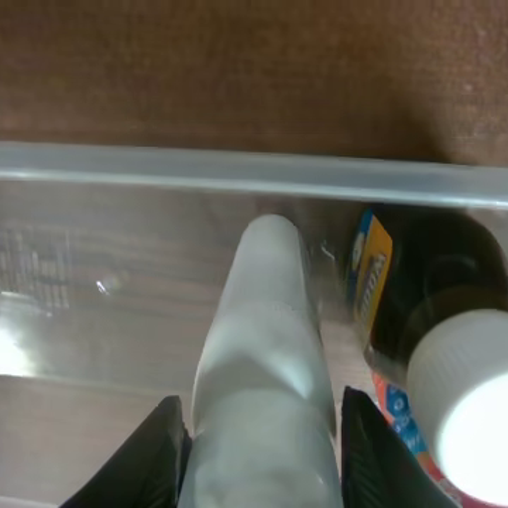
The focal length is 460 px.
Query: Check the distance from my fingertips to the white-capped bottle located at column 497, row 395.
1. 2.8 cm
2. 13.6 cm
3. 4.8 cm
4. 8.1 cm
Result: 3
